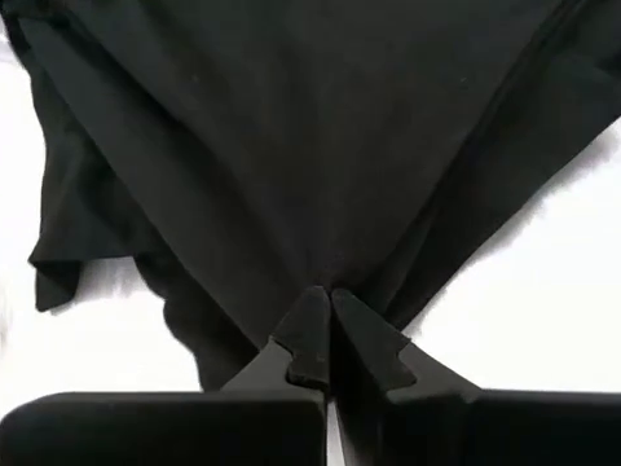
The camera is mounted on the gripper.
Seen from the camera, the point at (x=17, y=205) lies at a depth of 0.277 metres.
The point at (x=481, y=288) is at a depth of 0.164 metres.
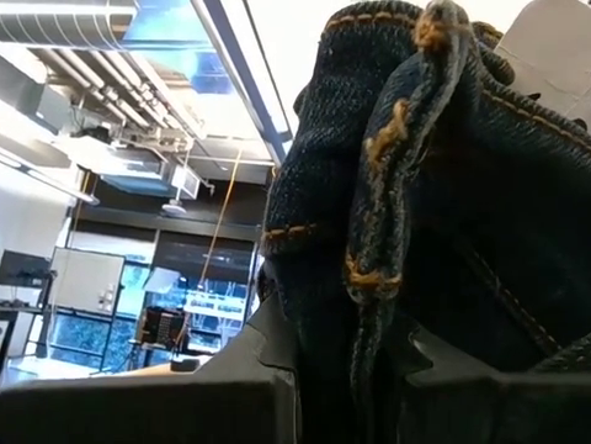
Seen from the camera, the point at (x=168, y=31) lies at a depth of 1.741 metres.
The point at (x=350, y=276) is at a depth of 0.072 metres.
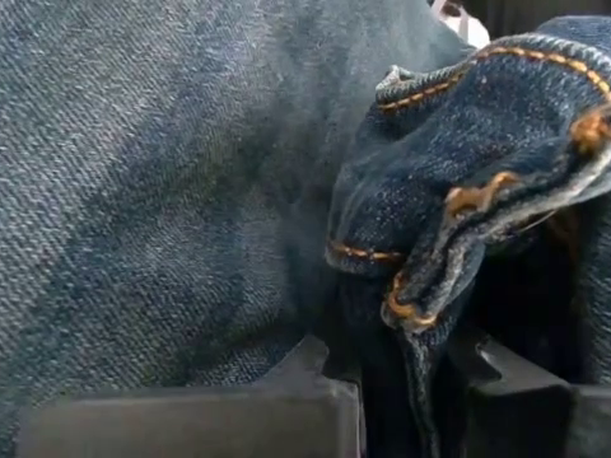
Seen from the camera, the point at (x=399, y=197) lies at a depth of 0.071 metres.
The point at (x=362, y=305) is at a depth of 0.079 metres.
